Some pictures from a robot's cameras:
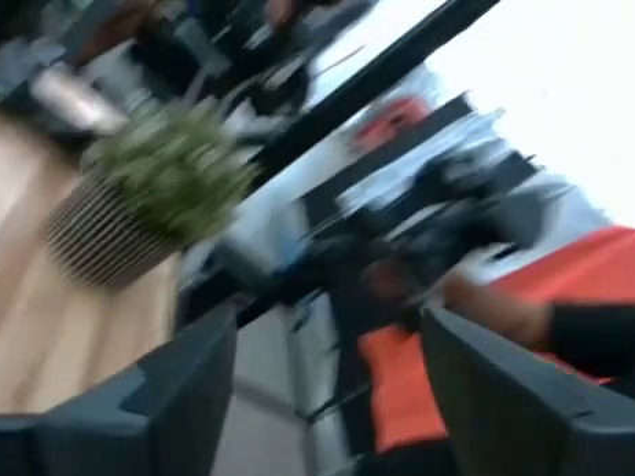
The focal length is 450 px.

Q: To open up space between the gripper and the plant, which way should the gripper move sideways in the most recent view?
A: right
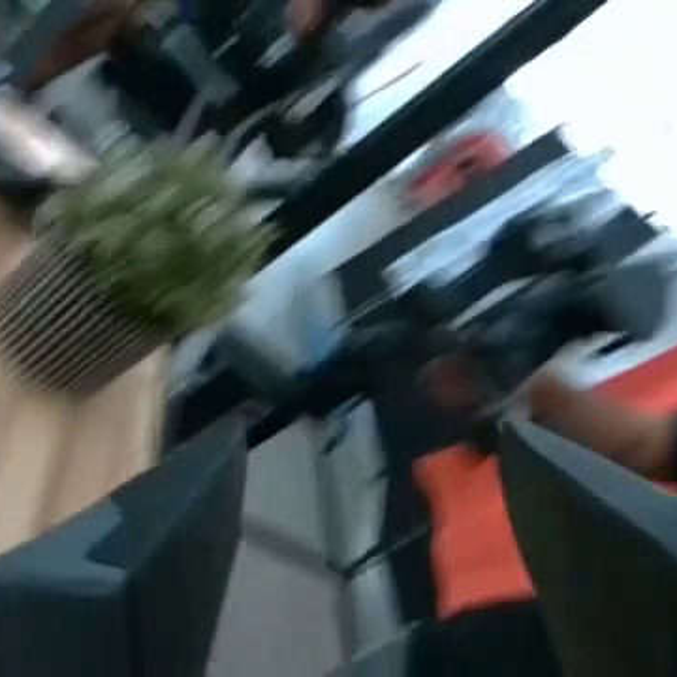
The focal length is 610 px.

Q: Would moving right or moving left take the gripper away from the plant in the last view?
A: right
